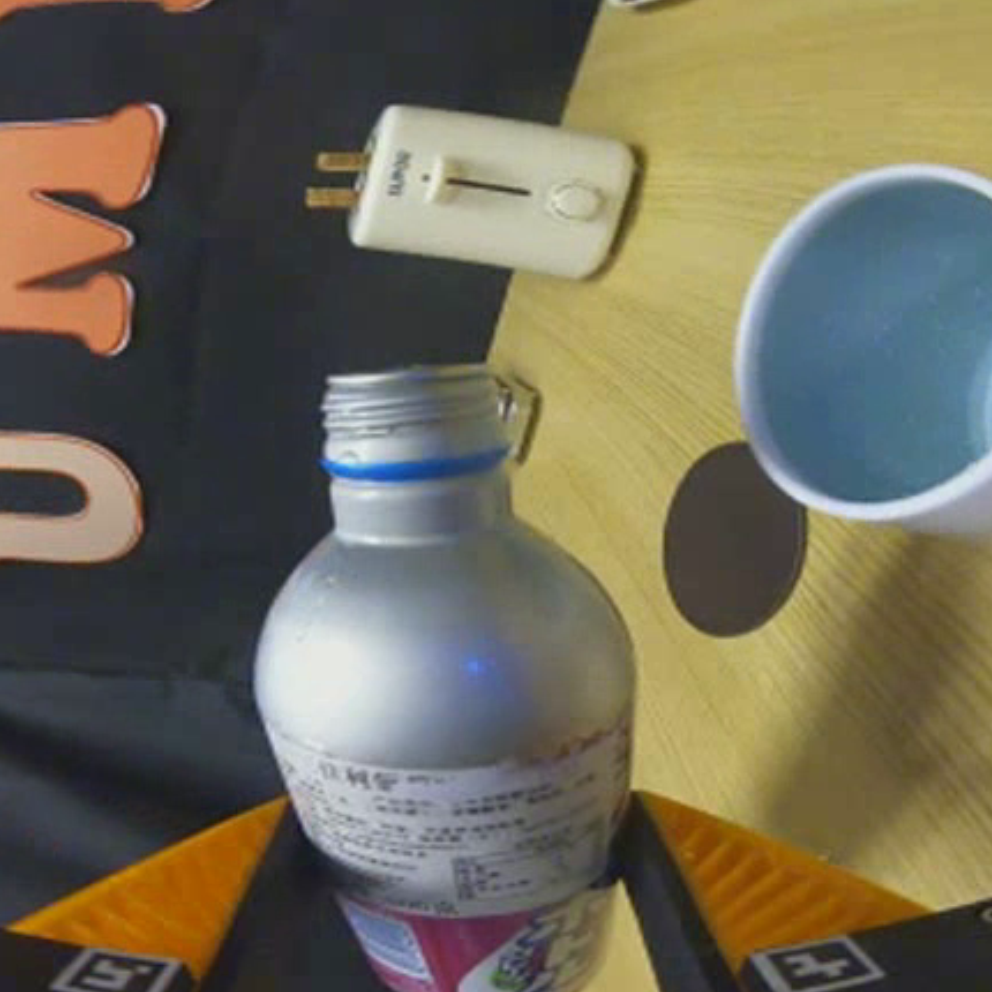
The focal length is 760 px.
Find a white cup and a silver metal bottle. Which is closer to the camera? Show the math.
White cup: at (944, 356), depth ≈ 15.3 cm
Silver metal bottle: at (446, 677), depth ≈ 9.8 cm
Comparison: 9.8 < 15.3
Answer: silver metal bottle
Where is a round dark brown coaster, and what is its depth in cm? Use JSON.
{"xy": [734, 540], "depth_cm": 30.7}
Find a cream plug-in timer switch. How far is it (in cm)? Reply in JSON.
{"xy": [487, 192], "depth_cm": 39.6}
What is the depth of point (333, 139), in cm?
66.5
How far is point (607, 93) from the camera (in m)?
0.420
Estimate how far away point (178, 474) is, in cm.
99.5
